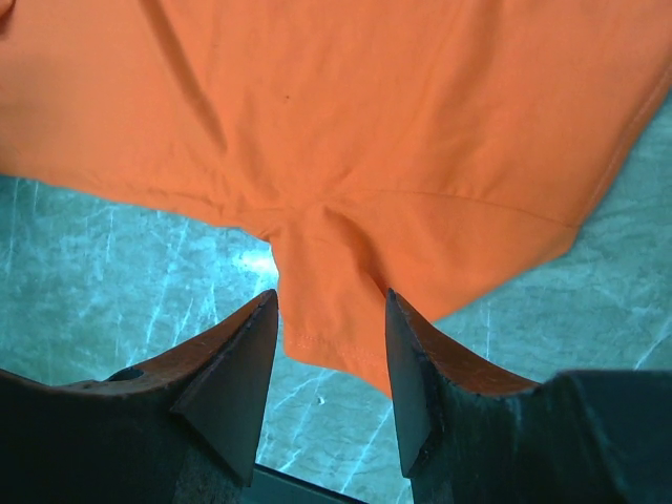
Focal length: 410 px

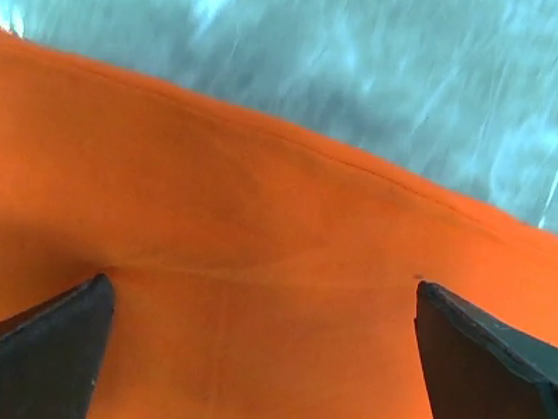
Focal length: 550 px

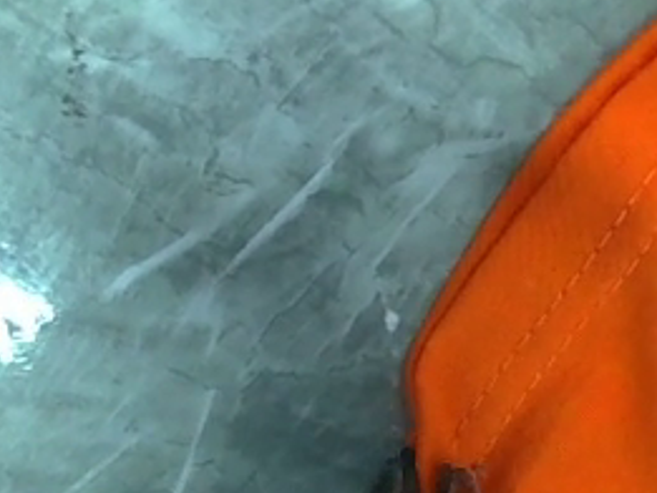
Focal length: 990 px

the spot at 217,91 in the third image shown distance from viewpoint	13.5 cm.
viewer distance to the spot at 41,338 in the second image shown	10.8 cm.
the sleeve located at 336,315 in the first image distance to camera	26.6 cm.
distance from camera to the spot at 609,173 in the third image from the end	21.1 cm.
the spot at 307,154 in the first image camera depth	27.4 cm.
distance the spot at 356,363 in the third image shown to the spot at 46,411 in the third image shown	4.3 cm.
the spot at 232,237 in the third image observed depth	13.9 cm.
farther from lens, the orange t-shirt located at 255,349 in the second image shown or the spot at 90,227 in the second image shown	The orange t-shirt located at 255,349 in the second image shown.
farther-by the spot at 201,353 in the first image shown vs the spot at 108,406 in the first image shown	4.3 cm.
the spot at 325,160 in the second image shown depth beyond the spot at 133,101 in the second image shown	2.2 cm.
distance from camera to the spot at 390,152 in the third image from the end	25.3 cm.
